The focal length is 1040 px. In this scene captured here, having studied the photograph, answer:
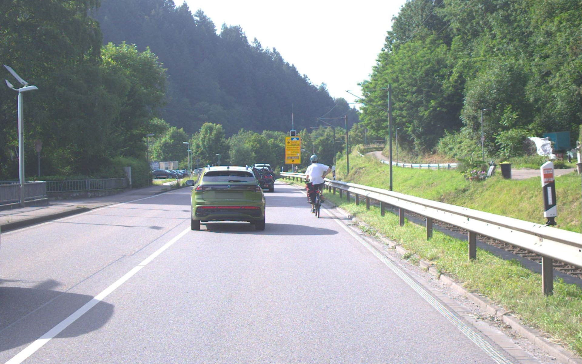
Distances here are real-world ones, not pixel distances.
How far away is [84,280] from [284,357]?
19.6ft

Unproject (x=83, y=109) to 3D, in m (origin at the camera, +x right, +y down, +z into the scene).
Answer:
(-9.84, -3.29, 49.70)

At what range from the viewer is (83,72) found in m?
51.5

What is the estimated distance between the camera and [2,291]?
1234 centimetres

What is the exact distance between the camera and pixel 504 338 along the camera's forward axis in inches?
360

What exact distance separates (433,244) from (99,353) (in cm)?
1000

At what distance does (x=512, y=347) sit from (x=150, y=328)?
327 centimetres

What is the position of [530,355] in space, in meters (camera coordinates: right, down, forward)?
(1.97, 1.43, 8.50)

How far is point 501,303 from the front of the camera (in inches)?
427

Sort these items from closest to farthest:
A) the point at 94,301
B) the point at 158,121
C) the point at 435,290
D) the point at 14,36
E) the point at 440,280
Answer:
the point at 94,301 → the point at 435,290 → the point at 440,280 → the point at 14,36 → the point at 158,121

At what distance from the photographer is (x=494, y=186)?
5338 cm

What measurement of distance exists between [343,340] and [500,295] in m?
2.77

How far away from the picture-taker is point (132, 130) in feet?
215

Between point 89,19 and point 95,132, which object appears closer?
point 95,132

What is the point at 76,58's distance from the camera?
168ft

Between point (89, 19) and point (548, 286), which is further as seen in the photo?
point (89, 19)

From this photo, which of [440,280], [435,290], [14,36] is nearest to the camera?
[435,290]

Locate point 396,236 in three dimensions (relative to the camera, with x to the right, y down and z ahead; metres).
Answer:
(2.13, 1.16, 20.71)

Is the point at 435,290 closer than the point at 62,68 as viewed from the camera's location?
Yes

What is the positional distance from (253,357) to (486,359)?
1857mm

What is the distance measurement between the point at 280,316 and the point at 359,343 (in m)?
1.74

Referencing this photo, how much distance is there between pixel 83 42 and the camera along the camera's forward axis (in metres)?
52.1

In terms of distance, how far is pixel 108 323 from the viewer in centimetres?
998
